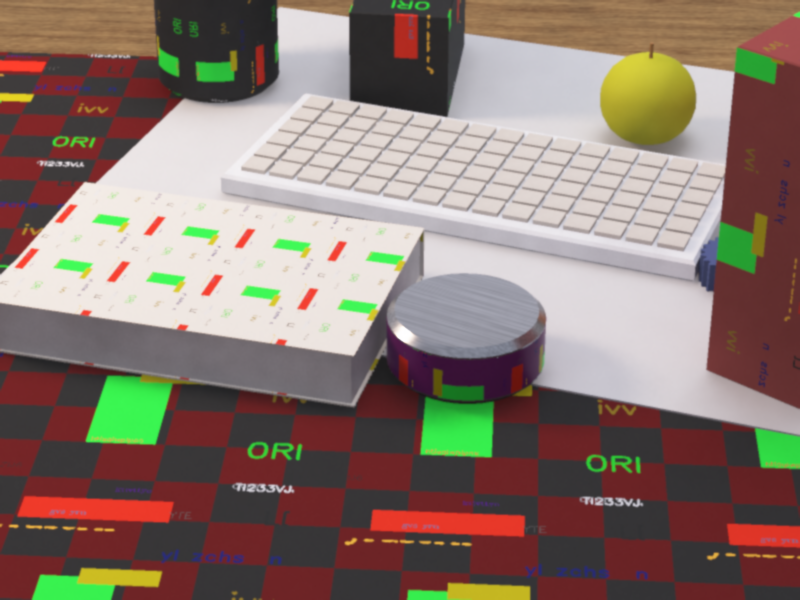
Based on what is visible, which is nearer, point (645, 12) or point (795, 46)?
point (795, 46)

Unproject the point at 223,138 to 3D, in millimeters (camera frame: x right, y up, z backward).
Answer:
(-116, 106, -1343)

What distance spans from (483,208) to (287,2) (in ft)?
6.620

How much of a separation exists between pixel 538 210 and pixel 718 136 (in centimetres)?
18.2

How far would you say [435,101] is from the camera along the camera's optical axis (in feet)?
4.473

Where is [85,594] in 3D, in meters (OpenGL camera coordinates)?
(-0.144, -0.135, -0.939)

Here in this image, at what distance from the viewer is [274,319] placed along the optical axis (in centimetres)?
108.5

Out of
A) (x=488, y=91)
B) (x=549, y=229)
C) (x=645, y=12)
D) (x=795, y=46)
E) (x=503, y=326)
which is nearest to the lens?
(x=795, y=46)

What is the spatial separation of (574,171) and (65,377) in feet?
1.165

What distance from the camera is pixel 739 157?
103.1cm

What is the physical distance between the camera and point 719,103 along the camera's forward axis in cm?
139.2

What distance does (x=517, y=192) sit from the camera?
1.249 m

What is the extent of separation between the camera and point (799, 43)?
1.008m

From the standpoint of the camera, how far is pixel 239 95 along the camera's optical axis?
4.542 ft

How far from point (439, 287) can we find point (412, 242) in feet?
0.188

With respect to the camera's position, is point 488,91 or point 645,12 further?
point 645,12

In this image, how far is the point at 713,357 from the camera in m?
1.095
